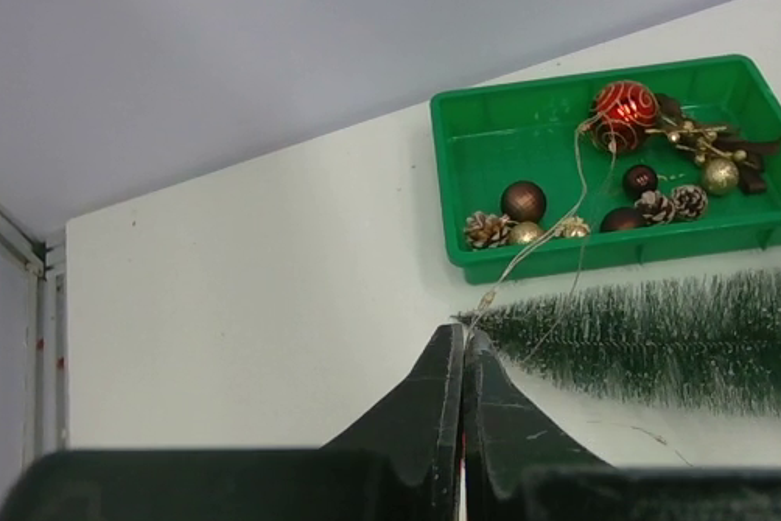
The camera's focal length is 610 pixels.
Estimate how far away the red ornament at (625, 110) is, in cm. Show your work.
Physical size ≈ 7.7 cm
Edge pixels: (623, 153), (627, 82)
Size in the image = √((627 − 623)² + (153 − 82)²) = 71 px
Distance = focal length × physical size / size in the image = 610 × 7.7 / 71 = 66.2 cm
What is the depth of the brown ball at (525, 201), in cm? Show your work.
Physical size ≈ 4.6 cm
Edge pixels: (501, 201), (546, 201)
Size in the image = 546 − 501 = 45 px
Distance = focal length × physical size / size in the image = 610 × 4.6 / 45 = 62.4 cm
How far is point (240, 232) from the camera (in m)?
0.681
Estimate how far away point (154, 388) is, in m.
0.576
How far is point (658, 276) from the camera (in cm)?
60.0
